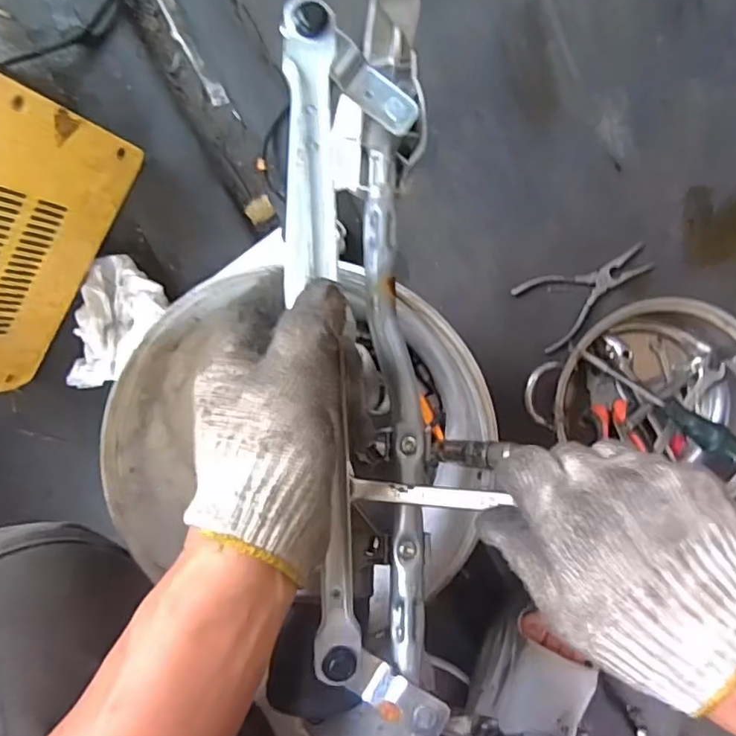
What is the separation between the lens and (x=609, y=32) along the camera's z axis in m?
0.637

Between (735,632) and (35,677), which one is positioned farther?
(35,677)

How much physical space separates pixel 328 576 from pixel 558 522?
128 millimetres

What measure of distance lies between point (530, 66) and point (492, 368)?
1.055 ft

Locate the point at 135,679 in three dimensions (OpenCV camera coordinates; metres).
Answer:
(-0.100, 0.136, 0.258)

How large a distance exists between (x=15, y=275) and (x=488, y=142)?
19.52 inches

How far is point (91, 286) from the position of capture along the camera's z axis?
2.201 feet

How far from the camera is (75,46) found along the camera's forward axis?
26.03 inches

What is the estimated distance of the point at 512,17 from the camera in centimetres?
64.4

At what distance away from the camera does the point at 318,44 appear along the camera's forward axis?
0.322 m

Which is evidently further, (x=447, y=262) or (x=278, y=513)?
(x=447, y=262)

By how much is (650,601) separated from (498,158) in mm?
537

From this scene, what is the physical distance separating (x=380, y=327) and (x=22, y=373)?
49.5cm

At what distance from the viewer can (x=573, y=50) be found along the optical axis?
0.637m

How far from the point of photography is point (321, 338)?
0.277 m

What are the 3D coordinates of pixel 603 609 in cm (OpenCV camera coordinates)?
(9.9, 10.1, 23.9)

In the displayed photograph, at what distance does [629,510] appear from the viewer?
0.809 feet

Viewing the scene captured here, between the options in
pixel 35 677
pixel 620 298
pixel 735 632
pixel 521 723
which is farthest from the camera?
pixel 620 298

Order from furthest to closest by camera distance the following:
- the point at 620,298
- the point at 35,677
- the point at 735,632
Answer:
the point at 620,298 → the point at 35,677 → the point at 735,632

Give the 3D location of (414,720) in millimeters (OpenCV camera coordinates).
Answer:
(25, 192, 314)

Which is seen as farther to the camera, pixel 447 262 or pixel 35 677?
pixel 447 262

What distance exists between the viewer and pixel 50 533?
0.348m

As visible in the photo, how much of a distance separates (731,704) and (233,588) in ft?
0.691
